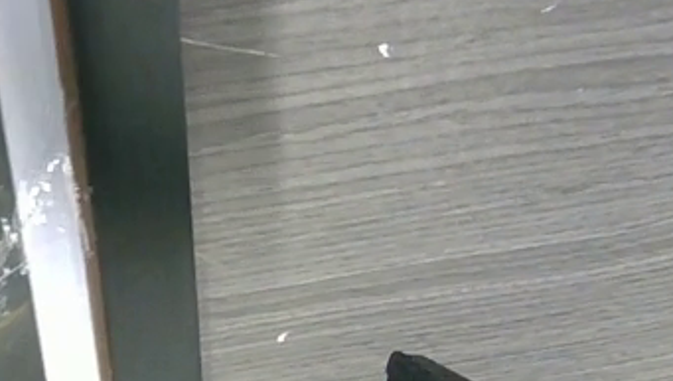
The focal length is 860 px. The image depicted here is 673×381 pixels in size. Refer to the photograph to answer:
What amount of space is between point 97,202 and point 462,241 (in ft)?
0.29

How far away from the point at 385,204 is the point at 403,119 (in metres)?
0.02

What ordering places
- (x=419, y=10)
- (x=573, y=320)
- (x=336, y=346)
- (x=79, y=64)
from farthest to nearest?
(x=573, y=320) → (x=336, y=346) → (x=419, y=10) → (x=79, y=64)

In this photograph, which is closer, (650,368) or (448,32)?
(448,32)

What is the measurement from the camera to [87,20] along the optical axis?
164mm

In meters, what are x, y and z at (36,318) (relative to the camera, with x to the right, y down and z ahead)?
(-0.069, 0.030, 0.188)

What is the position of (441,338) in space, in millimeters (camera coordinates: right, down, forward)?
(26, 39, 229)

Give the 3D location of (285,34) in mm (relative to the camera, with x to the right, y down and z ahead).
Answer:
(-11, -32, 181)

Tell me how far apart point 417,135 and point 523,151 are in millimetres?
27

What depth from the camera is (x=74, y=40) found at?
0.542ft

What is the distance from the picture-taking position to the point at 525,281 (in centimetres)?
22.9

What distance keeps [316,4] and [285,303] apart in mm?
71

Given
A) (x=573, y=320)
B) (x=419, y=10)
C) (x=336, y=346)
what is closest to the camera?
(x=419, y=10)

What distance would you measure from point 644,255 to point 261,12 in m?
0.12

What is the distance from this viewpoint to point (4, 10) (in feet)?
0.52

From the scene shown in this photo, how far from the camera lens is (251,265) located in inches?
7.92

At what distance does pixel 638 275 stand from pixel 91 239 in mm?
142

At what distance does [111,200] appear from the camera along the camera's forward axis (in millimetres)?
180

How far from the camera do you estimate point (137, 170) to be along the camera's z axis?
0.18 metres

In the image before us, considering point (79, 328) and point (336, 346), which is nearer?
point (79, 328)

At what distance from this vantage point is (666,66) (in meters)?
0.21

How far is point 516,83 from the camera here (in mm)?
204
